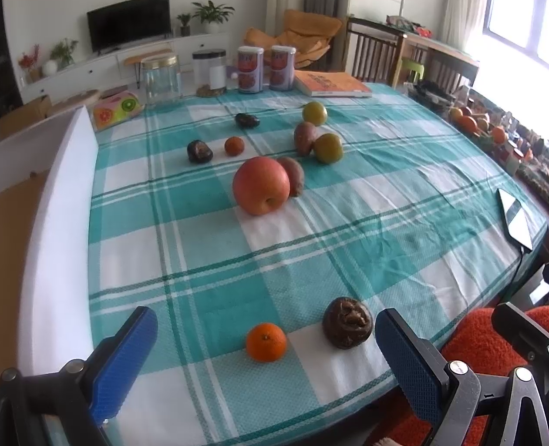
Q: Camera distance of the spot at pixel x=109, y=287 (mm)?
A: Roughly 246 mm from the viewpoint.
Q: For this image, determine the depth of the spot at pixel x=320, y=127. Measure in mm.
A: The spot at pixel x=320, y=127 sits about 513 mm away.
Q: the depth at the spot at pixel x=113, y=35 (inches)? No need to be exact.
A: Close to 74 in.
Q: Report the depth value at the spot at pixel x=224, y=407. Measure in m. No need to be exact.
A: It's roughly 0.18 m from the lens.
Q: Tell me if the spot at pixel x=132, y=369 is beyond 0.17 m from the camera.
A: no
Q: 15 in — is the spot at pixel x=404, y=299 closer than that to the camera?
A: yes
